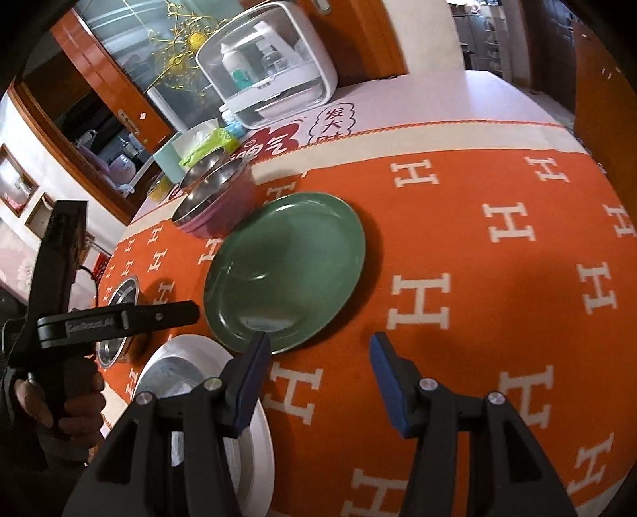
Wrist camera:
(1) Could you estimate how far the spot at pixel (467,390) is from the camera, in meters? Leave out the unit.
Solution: 0.125
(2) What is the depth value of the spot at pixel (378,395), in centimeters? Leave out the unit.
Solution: 14.8
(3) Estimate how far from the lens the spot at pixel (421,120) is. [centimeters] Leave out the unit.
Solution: 28.9
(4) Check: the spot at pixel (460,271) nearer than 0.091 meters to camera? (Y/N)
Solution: N.
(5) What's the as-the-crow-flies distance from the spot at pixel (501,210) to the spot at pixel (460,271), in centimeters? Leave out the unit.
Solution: 8.2
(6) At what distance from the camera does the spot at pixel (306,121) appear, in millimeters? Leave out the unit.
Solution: 431
